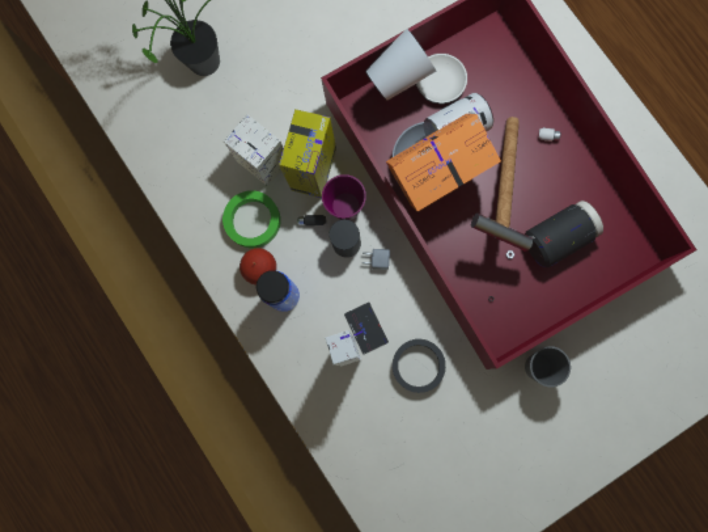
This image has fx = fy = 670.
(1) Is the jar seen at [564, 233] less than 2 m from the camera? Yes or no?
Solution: yes
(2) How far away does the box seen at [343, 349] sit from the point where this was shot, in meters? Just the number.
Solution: 1.04
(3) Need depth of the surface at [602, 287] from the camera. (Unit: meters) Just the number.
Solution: 1.26
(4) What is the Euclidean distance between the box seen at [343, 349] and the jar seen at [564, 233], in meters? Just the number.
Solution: 0.46
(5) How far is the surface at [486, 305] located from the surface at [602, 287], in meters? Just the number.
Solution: 0.22
